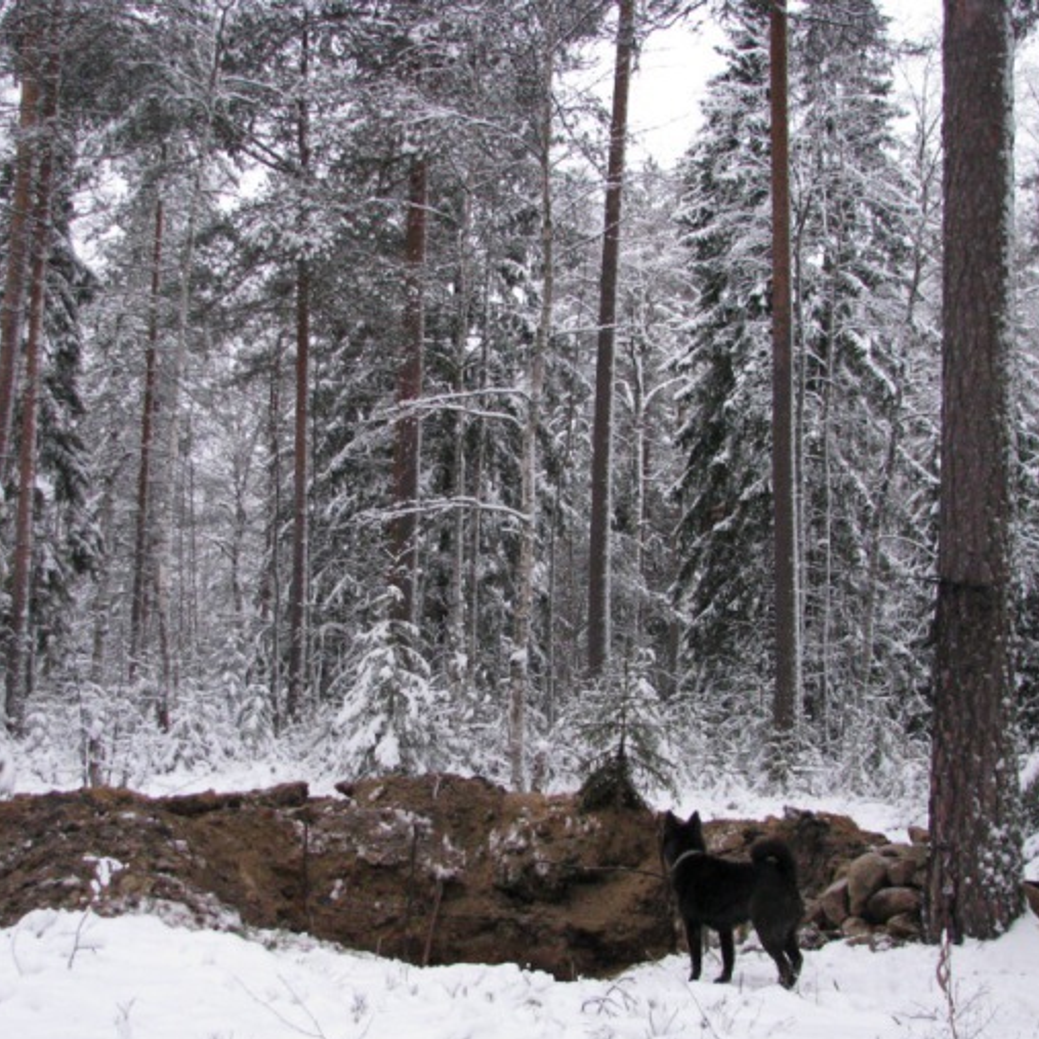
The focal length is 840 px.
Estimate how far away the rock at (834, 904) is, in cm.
606.2
